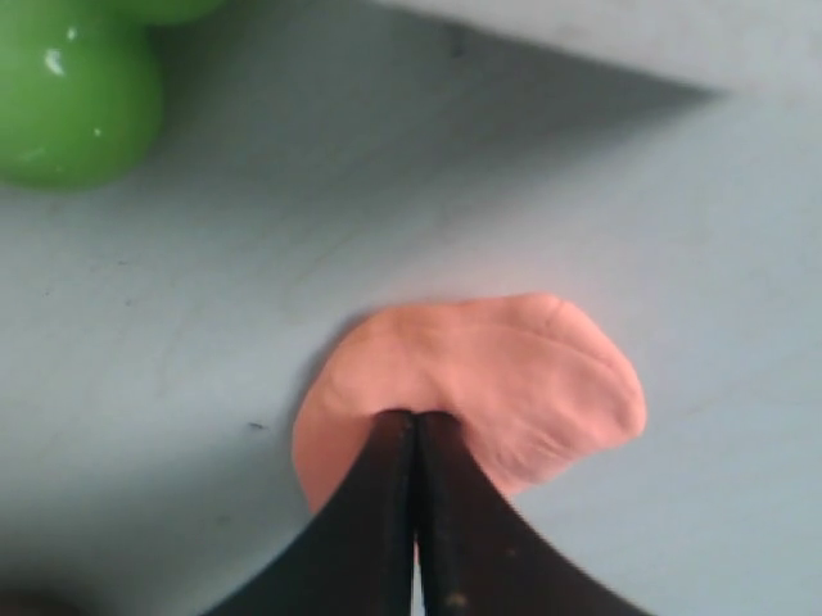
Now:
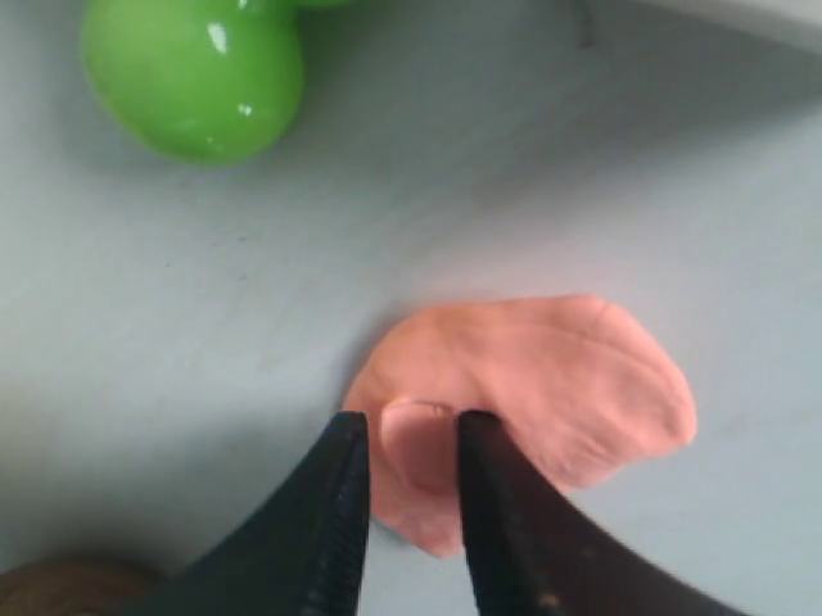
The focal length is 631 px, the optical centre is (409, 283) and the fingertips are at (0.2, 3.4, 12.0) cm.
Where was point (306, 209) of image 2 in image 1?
[188, 230]
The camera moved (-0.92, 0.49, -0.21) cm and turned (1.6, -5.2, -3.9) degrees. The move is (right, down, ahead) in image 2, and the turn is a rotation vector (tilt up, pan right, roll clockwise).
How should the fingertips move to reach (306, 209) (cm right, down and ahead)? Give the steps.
In image 1: (188, 230)
Lens distortion: small
With the camera's turn undone = (188, 230) rotated by (-1.6, 5.2, 3.9) degrees = (254, 236)
Disparity in x = 254 - 306 = -52 px
Pixels from centre = 254 - 409 = -155 px
Depth = (focal length × move right - pixels from centre × move ahead) / disparity = (631 × (-0.92) - (-155) × (-0.21)) / (-52) = (-580.52 - 32.55) / (-52) = -613.07 / (-52) = 11.8 cm
Right of the camera = (x - centre x) × depth / focal length = (306 - 409) × 11.8 / 631 = -1.9 cm
Down from the camera = (y - centre y) × depth / focal length = (209 - 283) × 11.8 / 631 = -1.4 cm
From the fingertips = (right, down, depth) - fingertips = (-1.9, -1.4, 11.8) - (0.2, 3.4, 12.0) = (-2.1, -4.8, -0.2) cm
Between the fingers? no
